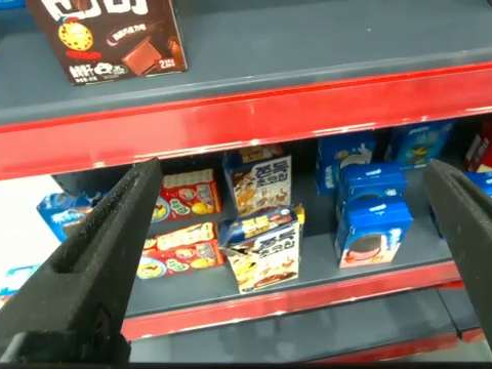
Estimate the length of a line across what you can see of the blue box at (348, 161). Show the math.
Actual span: about 9.6 cm
Opposite edges: (317, 163), (370, 161)
Span in the image = sqrt((370 - 317)^2 + (163 - 161)^2) = 53 px
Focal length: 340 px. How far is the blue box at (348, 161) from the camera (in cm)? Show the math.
Distance from the camera = focal length * actual span / span in the image = 340 * 9.6 / 53 = 61.6 cm
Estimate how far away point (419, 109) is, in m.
0.260
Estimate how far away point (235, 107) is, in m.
0.235
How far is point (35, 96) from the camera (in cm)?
23.7
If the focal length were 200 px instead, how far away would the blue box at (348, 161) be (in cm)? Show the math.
Distance from the camera = focal length * actual span / span in the image = 200 * 9.6 / 53 = 36.2 cm
